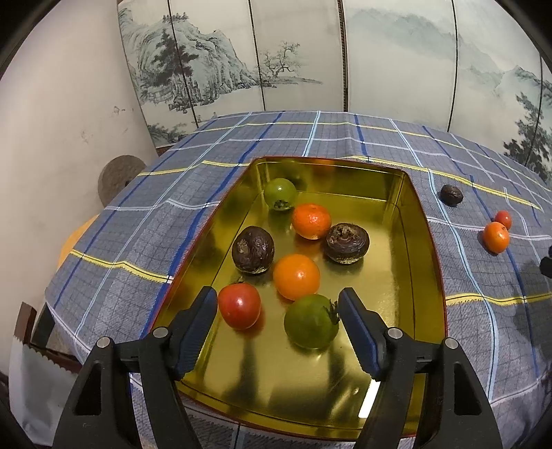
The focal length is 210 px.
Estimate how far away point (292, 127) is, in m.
0.441
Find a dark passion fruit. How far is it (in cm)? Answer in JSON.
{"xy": [254, 245], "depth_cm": 17.3}
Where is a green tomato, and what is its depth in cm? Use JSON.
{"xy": [311, 322], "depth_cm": 11.9}
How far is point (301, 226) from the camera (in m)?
0.189
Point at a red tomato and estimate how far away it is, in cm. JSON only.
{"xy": [238, 299], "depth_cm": 13.9}
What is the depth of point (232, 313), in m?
0.137
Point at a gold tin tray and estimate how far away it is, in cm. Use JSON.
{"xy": [252, 376], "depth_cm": 12.6}
